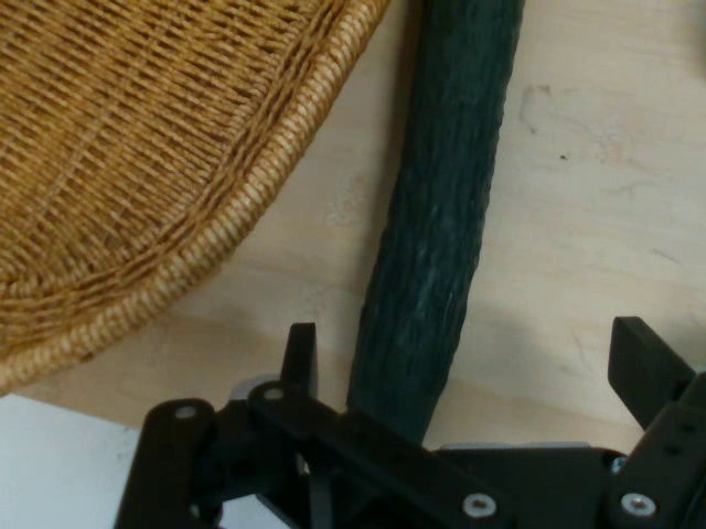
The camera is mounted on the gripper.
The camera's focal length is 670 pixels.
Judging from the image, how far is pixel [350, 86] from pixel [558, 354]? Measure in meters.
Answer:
It's about 0.135 meters.
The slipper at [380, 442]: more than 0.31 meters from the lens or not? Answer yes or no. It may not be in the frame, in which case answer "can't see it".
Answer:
can't see it
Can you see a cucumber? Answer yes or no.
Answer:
yes
